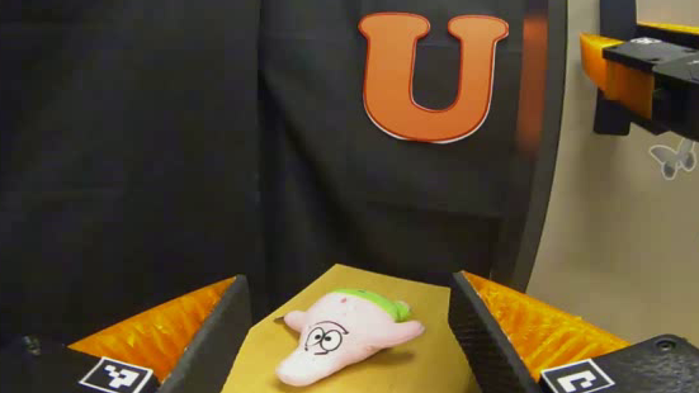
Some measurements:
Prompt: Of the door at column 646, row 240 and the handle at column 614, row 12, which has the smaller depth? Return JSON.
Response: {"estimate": "handle"}

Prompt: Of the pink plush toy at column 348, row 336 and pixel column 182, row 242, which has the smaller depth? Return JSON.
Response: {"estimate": "pink plush toy at column 348, row 336"}

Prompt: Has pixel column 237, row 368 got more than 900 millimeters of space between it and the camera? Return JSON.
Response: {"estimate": false}

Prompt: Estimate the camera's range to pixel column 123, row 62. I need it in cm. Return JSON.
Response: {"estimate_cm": 62.0}

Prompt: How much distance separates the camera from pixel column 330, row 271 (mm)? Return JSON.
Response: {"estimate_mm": 889}

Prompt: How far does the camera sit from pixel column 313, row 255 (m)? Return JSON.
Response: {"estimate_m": 0.964}

